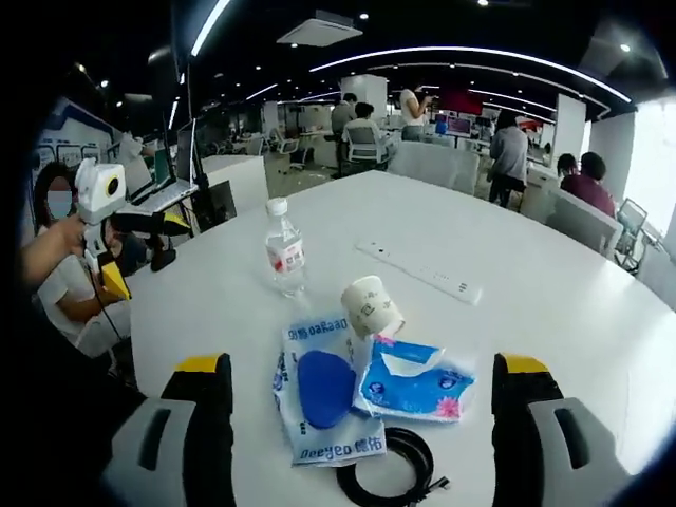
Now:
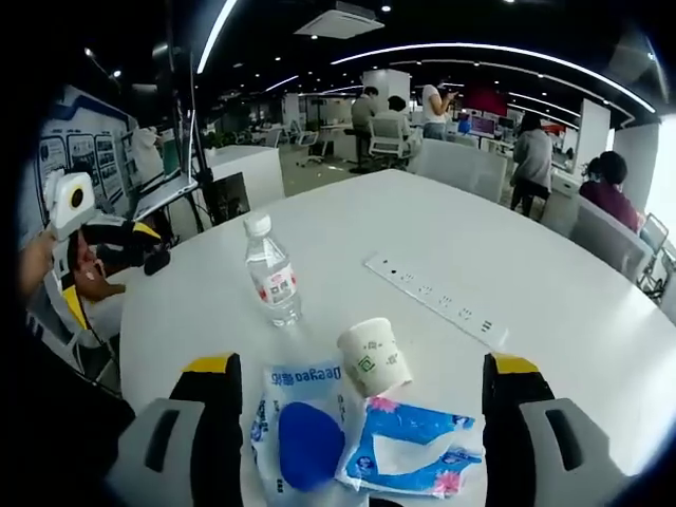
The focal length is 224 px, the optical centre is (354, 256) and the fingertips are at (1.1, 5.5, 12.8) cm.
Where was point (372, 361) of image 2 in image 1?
[372, 306]
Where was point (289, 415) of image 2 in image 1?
[306, 363]
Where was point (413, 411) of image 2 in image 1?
[409, 346]
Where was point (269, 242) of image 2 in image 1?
[286, 221]
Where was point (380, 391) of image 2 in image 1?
[381, 328]
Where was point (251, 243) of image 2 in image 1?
[271, 222]
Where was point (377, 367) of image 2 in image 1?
[376, 310]
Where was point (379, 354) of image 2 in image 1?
[377, 301]
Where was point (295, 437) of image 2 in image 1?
[313, 380]
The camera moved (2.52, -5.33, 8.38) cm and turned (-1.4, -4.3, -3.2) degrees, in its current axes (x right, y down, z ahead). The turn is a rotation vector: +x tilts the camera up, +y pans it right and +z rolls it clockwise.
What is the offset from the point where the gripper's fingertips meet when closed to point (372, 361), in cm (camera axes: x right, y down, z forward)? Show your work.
Match in image 1: (372, 306)
Lens distortion: too large to triangulate
Depth ≈ 23.3 cm
Right of the camera ≈ 2.1 cm
Down from the camera ≈ 12.0 cm
From the fingertips = (right, down, depth) - fingertips = (2.1, 12.0, 23.3) - (1.1, 5.5, 12.8) = (1.0, 6.5, 10.5) cm
Would closing now pinch that exact spot? no
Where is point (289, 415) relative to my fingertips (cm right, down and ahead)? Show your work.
Match in image 1: (306, 363)
Lens distortion: too large to triangulate
Depth ≈ 21.3 cm
Right of the camera ≈ -7.8 cm
Down from the camera ≈ 19.5 cm
From the fingertips = (right, down, depth) - fingertips = (-7.8, 19.5, 21.3) - (1.1, 5.5, 12.8) = (-8.9, 14.0, 8.5) cm
Would closing now pinch that exact spot? no
